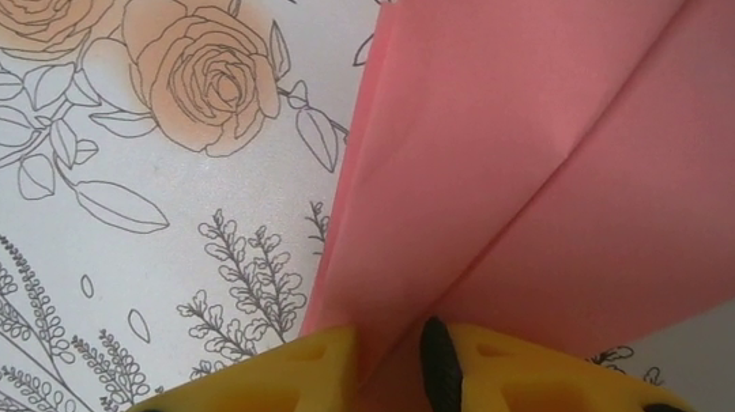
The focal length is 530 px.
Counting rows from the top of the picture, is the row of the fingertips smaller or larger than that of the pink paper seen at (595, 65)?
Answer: Larger.
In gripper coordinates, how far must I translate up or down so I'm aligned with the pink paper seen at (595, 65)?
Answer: Up: 49 mm.
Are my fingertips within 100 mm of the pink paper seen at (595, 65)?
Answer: Yes.
